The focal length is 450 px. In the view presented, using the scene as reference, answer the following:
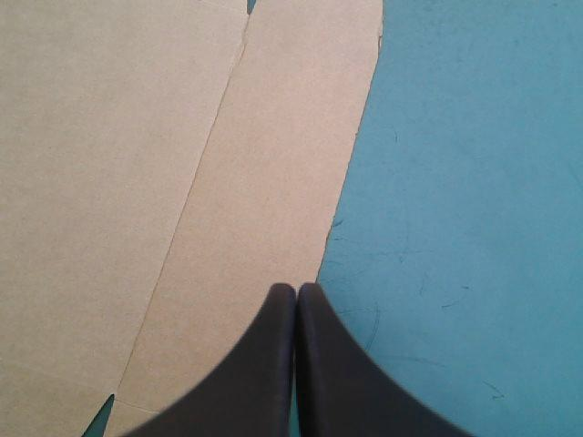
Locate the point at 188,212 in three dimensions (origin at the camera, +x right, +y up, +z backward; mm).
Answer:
(-68, -10, -299)

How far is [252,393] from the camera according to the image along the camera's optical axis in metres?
0.07

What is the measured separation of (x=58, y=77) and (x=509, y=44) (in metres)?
0.32

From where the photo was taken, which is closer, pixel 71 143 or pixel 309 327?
pixel 309 327

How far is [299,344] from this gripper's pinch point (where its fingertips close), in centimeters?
2.4

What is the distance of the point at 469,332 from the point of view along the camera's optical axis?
278 mm

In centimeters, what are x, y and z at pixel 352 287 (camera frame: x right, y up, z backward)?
(4.0, -5.7, -28.6)

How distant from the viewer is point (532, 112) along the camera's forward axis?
310 mm

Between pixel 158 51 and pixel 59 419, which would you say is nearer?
pixel 59 419

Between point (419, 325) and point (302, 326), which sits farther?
point (419, 325)

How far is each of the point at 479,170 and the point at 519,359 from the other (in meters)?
0.12

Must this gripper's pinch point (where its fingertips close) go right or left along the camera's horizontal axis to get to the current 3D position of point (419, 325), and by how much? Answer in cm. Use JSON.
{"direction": "right", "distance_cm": 7.8}

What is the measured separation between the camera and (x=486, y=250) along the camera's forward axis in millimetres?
289

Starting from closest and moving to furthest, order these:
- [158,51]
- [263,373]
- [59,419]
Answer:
[263,373] < [59,419] < [158,51]

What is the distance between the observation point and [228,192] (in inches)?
11.87

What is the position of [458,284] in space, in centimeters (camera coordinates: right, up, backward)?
(10.6, -5.5, -28.5)

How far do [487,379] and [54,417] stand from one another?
0.851 feet

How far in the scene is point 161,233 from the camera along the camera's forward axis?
295mm

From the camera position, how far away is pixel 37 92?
32.0 centimetres

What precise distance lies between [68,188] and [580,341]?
0.34 metres

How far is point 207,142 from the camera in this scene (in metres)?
0.31

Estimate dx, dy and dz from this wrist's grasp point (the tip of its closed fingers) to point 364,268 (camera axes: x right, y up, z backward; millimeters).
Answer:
(46, -13, -167)

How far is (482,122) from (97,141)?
10.40 inches

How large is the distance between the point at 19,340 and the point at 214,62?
0.22m

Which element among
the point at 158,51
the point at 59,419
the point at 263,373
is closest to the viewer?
the point at 263,373

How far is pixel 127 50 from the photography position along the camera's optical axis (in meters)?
0.33

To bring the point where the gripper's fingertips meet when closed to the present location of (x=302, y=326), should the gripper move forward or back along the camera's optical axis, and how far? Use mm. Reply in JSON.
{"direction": "back", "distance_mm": 26}
